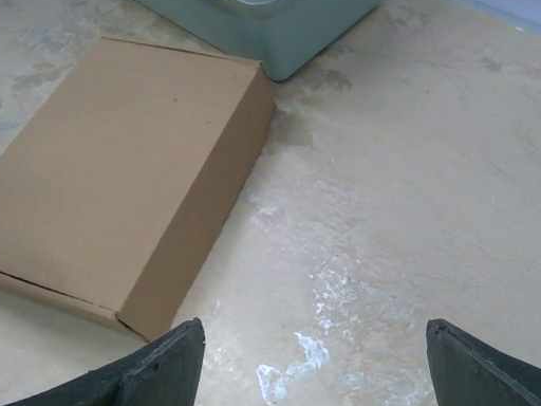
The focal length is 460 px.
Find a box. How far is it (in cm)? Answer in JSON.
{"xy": [84, 226], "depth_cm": 35.0}
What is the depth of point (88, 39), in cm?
57.0
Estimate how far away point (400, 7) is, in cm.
54.2
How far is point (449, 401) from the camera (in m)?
0.114
